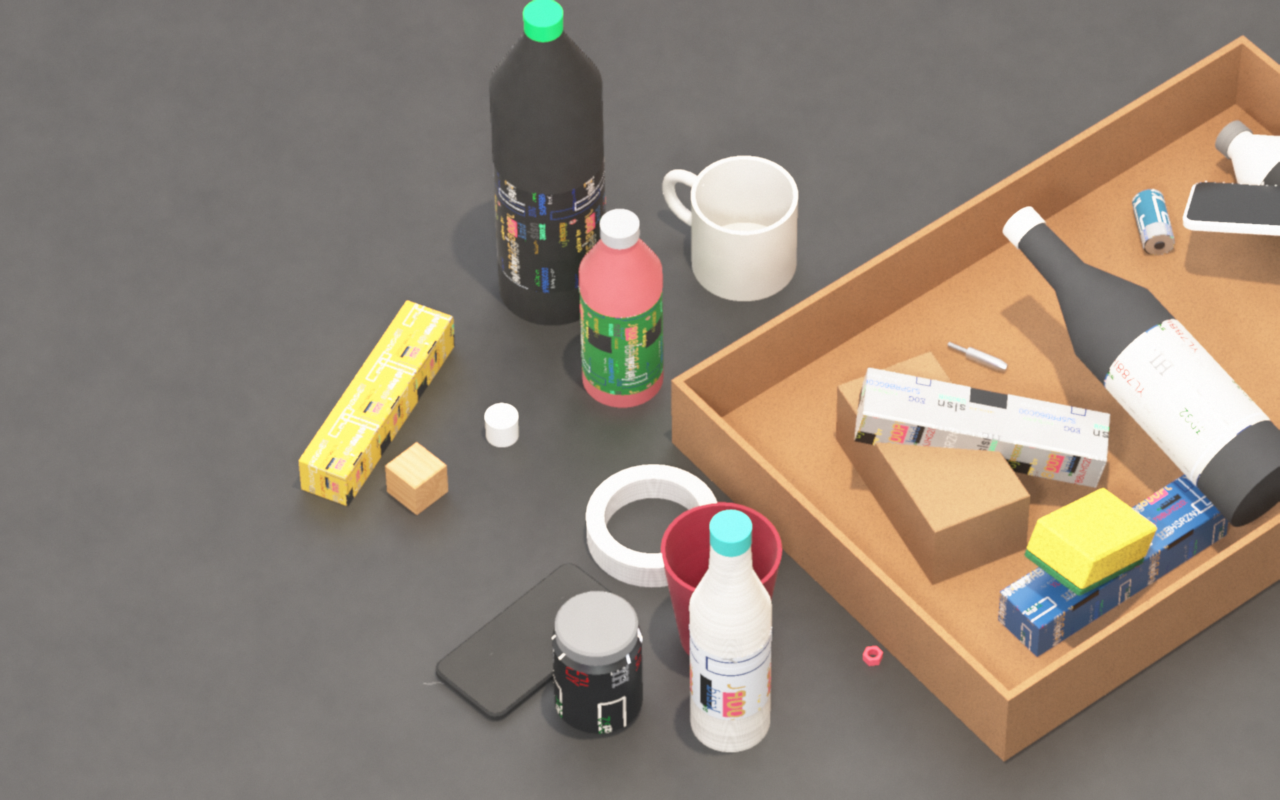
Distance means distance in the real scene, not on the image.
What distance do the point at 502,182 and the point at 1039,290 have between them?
0.453m

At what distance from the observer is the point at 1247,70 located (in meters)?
4.246

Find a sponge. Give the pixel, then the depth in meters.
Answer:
(1090, 541), 3.860 meters

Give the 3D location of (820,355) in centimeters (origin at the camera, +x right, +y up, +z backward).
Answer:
(14.4, 3.6, -410.8)

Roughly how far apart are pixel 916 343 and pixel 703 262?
0.184 metres

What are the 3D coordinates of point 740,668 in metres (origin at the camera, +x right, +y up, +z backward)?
(0.074, -0.197, -3.783)

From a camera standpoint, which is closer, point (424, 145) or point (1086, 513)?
point (1086, 513)

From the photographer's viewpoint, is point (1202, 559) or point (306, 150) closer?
point (1202, 559)

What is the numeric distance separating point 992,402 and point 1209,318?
10.11 inches

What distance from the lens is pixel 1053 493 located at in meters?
4.015

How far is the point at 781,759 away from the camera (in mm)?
3854

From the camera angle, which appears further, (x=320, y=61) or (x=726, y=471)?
(x=320, y=61)

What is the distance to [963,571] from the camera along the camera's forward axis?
12.998ft

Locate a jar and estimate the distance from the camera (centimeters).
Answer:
(597, 662), 380.3 centimeters

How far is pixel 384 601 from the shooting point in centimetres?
395.7

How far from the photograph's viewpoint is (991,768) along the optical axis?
12.619 feet

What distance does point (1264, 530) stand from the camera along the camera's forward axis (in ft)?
12.781

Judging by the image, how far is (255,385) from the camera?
161.46 inches

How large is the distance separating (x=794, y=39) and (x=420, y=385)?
498mm
